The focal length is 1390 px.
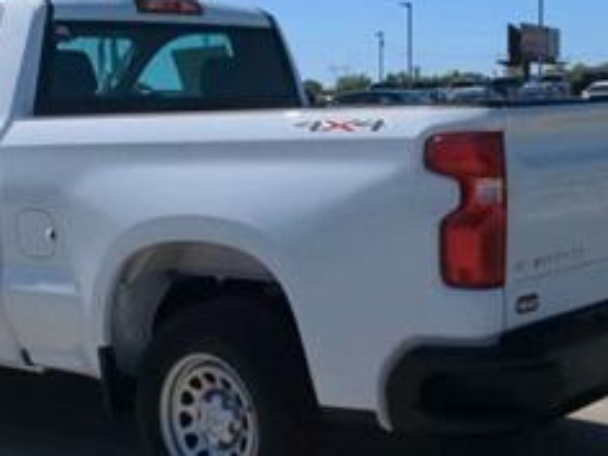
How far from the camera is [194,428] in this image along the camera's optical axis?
16.9 feet

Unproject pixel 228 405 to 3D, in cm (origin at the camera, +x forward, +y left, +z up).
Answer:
(506, 28, -65)

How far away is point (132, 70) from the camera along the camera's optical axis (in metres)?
6.29

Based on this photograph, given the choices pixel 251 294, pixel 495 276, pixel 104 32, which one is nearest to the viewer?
pixel 495 276

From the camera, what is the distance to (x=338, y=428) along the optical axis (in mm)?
6602

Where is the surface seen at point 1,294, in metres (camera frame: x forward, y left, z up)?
(5.70, 1.26, -0.28)

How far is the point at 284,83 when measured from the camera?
6934 millimetres

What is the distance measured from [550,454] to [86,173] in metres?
2.45

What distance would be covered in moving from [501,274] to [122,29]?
8.66ft

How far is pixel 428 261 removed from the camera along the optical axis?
432 centimetres

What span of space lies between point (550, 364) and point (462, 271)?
400 mm

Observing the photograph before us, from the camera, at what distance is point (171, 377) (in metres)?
5.13

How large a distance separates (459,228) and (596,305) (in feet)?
2.80

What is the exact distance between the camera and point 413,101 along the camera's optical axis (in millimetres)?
4546

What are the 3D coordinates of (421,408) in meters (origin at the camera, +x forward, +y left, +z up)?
(4.41, -0.37, -0.57)

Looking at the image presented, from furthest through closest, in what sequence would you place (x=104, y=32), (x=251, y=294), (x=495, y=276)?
(x=104, y=32), (x=251, y=294), (x=495, y=276)

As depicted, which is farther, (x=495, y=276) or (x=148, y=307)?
(x=148, y=307)

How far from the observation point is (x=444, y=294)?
14.2ft

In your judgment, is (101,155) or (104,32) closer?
(101,155)

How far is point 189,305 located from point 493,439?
1827 mm

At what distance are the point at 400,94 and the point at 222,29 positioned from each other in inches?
67.0

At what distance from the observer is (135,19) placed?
20.9ft

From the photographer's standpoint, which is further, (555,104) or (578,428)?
(578,428)
